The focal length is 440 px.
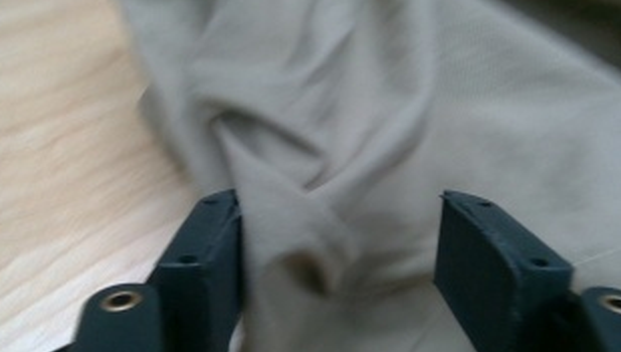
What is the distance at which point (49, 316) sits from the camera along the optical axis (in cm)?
13.5

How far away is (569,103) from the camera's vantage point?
6.77 inches

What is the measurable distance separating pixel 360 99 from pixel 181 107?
65mm

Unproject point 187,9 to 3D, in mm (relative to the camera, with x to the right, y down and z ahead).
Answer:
(-52, -70, 187)

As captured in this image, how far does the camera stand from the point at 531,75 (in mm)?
175

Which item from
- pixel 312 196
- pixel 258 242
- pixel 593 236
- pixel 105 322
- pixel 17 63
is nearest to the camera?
pixel 105 322

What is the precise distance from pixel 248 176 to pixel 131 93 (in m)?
0.111

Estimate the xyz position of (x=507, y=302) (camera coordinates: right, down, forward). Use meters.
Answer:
(0.032, 0.021, 0.071)

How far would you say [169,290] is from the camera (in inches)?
2.73

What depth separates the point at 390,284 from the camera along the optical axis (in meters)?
0.126

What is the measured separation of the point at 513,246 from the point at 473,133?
9.8cm

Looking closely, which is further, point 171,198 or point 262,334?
point 171,198

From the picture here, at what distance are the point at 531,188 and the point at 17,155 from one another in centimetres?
19.9

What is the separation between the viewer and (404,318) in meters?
0.122

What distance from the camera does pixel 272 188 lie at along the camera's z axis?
0.113m

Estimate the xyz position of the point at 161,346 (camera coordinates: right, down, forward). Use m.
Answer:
(-0.019, 0.022, 0.055)

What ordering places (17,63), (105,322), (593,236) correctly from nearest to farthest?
(105,322) < (593,236) < (17,63)

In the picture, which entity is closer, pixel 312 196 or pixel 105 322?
pixel 105 322

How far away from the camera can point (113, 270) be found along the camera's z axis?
14.5cm

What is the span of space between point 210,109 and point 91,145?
6.6cm

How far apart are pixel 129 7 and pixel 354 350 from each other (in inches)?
6.40

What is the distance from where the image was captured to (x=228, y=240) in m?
0.085
